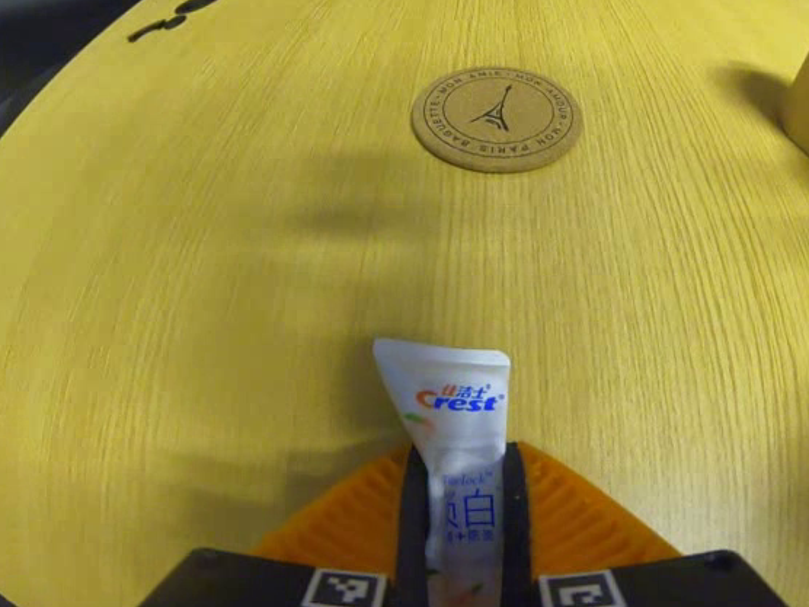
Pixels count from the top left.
Q: Picture-wise, does getting the round cork coaster at (493, 114) to the white toothpaste tube require moving it down or up?
Options: up | down
A: down
Q: If the round cork coaster at (493, 114) were pushed to the white toothpaste tube, would it move closer to the viewer or farther from the viewer?
Options: farther | closer
A: closer
Q: With the gripper camera view in mind, would the round cork coaster at (493, 114) be wider than 7 centimeters?
Options: No | Yes
A: Yes
